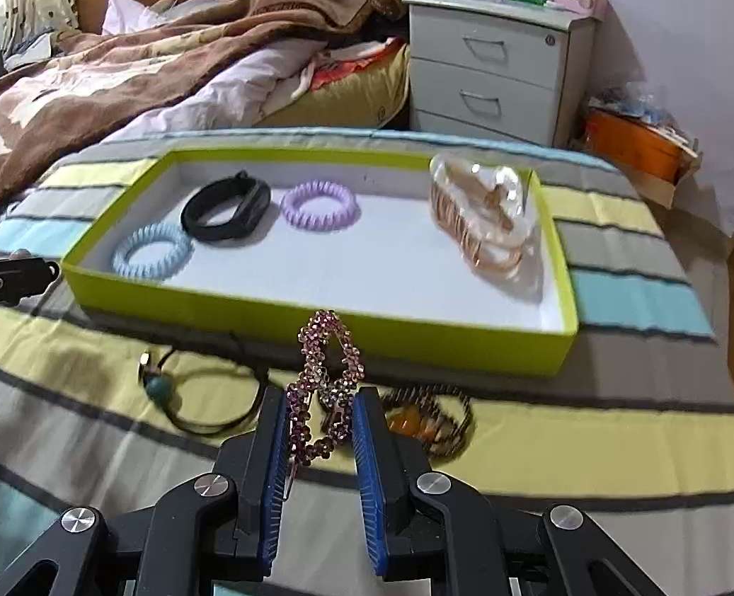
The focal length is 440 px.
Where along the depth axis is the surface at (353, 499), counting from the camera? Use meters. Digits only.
0.159
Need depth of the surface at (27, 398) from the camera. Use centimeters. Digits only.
18.0
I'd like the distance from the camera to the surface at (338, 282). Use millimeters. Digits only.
244
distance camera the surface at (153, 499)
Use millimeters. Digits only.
152
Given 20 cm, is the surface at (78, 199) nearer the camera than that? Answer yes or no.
No
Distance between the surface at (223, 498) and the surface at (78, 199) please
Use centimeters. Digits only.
36.9
